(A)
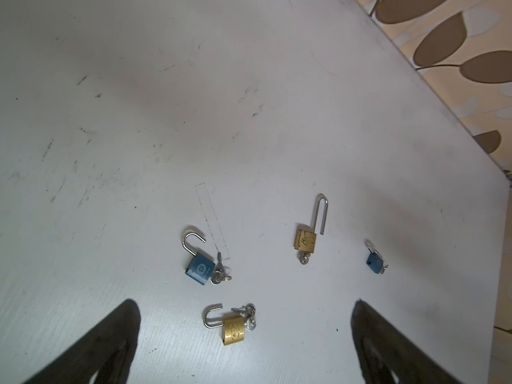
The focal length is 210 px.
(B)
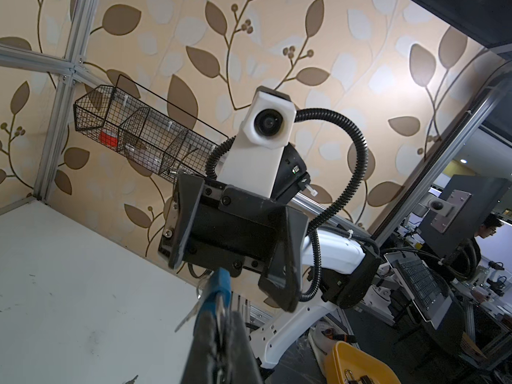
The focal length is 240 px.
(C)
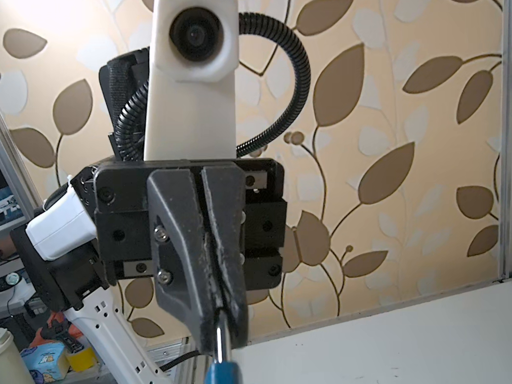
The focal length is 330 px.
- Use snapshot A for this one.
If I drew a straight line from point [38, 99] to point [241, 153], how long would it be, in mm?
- Close to 200 millimeters.
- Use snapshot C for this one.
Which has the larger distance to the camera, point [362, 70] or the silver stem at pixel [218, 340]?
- point [362, 70]
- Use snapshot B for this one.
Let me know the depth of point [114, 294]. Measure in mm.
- Estimated at 602 millimeters.
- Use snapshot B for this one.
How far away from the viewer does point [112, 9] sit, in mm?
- The depth is 614 millimeters.
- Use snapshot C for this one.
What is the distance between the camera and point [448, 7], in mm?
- Maybe 685 millimeters.
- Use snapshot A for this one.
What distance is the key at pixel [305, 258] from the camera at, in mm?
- 301 millimeters from the camera.
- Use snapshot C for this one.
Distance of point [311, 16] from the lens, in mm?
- About 664 millimeters from the camera.
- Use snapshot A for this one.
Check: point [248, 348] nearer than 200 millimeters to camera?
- No.
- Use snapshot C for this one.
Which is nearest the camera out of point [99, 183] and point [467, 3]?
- Point [99, 183] is closest.
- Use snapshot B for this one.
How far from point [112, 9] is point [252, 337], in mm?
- I get 868 millimeters.
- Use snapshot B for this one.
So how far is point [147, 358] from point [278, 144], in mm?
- About 582 millimeters, straight-line.
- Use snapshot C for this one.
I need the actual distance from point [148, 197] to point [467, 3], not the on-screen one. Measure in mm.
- 768 millimeters or so.
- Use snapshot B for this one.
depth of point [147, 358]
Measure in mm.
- It's about 531 millimeters away.
